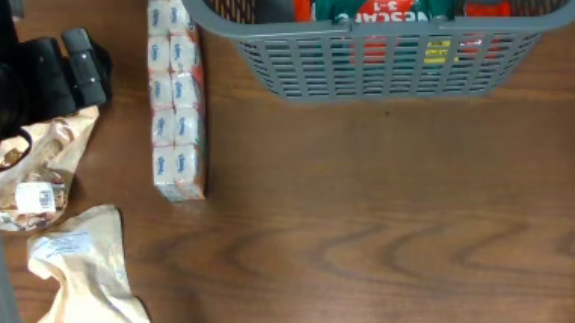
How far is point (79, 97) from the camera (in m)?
0.59
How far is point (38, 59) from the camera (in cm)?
56.4
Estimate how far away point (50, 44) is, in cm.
56.2
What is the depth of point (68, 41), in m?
0.59
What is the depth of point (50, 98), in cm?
57.2
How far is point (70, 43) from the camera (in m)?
0.59
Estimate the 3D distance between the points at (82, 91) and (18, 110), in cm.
6.7
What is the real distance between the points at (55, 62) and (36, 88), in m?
0.03
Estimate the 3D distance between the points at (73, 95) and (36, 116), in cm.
3.6
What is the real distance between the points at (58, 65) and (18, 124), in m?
0.06
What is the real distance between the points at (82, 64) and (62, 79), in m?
0.03
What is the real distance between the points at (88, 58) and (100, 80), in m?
0.02
